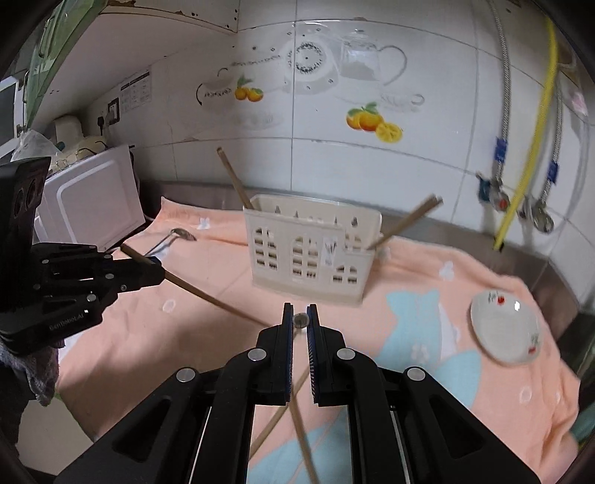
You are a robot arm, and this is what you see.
need width of the white utensil holder at (306, 246)
A rough figure will do. Answer: That'd be about 19 centimetres.
Checking: how far is the chopstick at (422, 209) from my camera right now? A rough figure will do. Answer: It's about 22 centimetres away.
